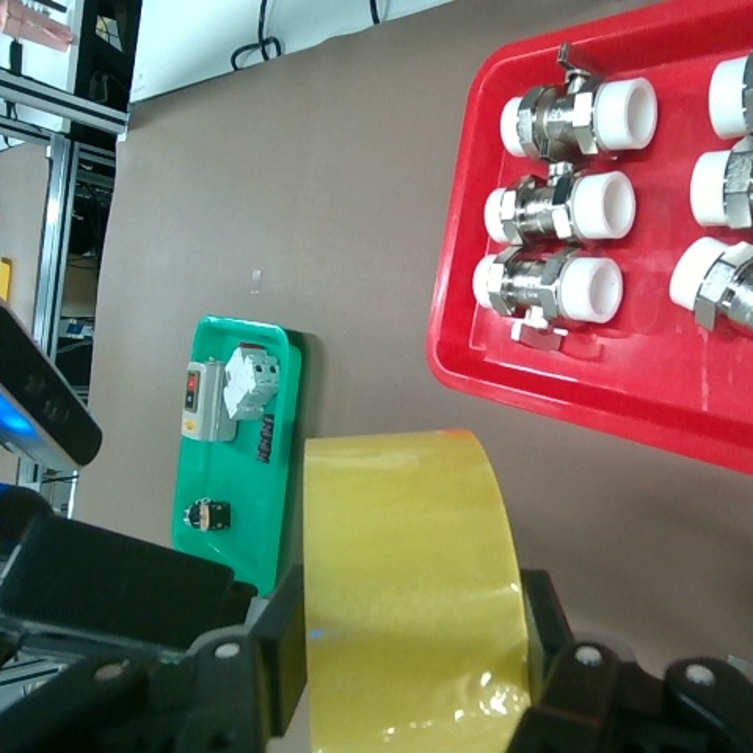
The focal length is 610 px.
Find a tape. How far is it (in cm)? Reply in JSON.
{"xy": [414, 596], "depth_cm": 14.4}
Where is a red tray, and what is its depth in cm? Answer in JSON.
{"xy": [654, 380], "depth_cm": 38.4}
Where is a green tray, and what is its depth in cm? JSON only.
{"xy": [221, 471], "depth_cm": 80.6}
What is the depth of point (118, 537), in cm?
23.5
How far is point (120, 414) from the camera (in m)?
1.127
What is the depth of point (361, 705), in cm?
13.7
